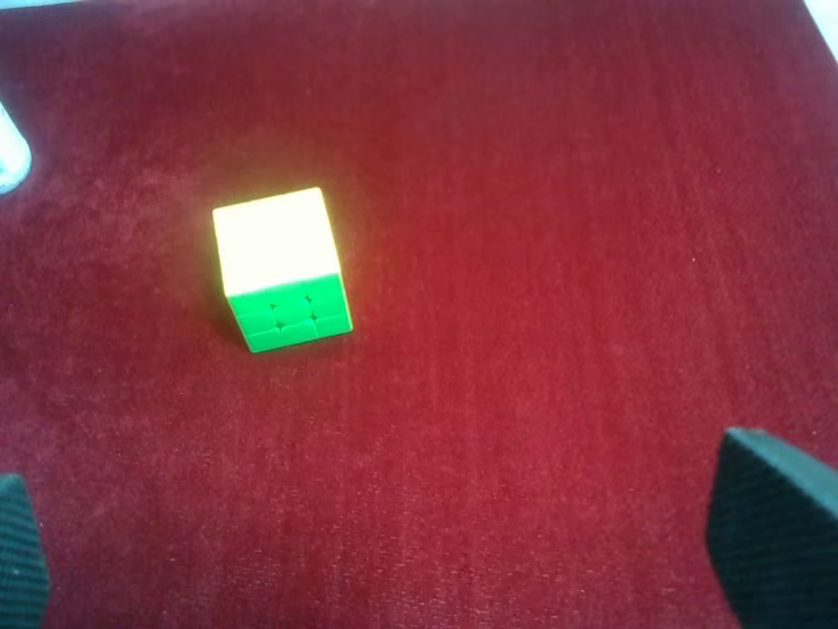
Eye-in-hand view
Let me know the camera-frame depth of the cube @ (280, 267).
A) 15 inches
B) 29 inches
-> A
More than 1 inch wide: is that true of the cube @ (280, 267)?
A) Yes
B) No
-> A
